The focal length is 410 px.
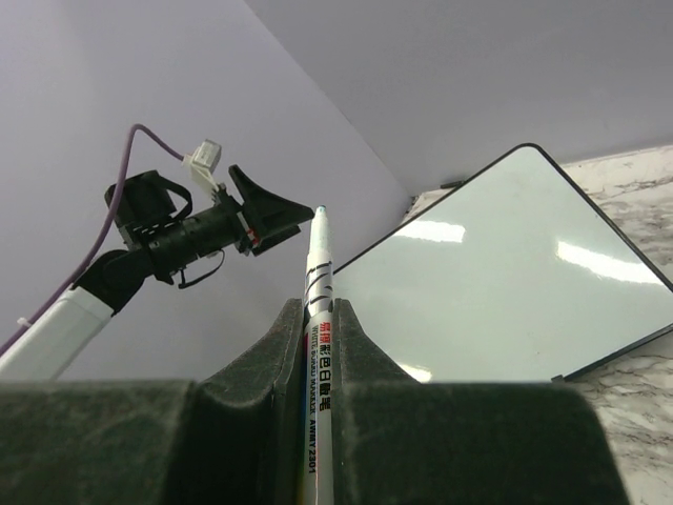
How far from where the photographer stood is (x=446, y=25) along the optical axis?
26.79 inches

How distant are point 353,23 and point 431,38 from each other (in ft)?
0.53

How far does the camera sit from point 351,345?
0.10 m

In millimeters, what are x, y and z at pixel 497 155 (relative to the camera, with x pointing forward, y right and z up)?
(842, 325, 204)

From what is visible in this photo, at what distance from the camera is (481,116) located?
788 millimetres

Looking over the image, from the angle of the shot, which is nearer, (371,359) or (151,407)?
(151,407)

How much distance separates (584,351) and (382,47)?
63.8 centimetres

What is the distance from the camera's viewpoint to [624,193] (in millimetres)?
618

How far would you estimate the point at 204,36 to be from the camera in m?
0.82

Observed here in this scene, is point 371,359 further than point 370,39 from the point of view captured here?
No

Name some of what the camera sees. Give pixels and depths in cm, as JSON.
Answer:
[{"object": "white marker pen", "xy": [319, 253], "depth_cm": 15.4}]

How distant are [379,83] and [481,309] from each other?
22.17 inches

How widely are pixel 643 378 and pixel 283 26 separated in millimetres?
890

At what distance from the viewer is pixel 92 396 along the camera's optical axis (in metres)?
0.04

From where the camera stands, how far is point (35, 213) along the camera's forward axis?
0.67 metres

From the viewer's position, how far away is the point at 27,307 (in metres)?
0.66

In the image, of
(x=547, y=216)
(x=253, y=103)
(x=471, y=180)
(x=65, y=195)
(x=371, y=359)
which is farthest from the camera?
(x=253, y=103)

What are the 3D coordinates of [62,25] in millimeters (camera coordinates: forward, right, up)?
(691, -469, 388)
